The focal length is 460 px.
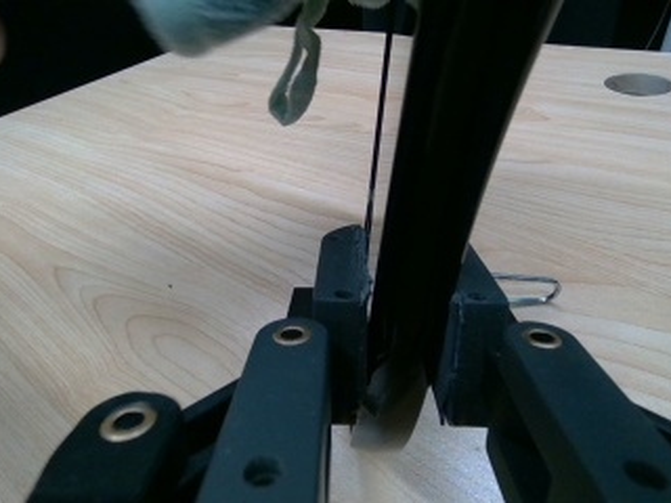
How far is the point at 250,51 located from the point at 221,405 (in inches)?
22.57

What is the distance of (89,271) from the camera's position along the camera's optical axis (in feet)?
0.85

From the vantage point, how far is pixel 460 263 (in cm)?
7.3

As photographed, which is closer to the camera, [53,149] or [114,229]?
[114,229]

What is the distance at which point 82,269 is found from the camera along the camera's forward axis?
0.26 metres

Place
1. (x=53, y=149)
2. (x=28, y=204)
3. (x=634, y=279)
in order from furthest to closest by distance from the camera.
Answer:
(x=53, y=149), (x=28, y=204), (x=634, y=279)

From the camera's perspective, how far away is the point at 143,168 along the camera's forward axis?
35.1cm

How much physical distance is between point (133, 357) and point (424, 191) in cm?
18.2

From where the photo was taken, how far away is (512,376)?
68 millimetres

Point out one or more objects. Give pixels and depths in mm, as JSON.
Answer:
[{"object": "dark handle", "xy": [435, 210], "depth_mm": 66}]

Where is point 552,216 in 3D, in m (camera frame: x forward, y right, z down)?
(0.239, 0.116, -0.019)

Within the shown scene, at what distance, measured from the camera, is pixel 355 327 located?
78 mm

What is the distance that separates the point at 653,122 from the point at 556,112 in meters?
0.06

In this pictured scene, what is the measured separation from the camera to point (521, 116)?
33.5 cm

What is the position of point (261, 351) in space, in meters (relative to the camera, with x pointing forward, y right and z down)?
(0.069, -0.011, 0.015)

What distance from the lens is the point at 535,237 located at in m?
0.23

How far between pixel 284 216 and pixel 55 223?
15.6cm

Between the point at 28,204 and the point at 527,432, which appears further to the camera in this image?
the point at 28,204
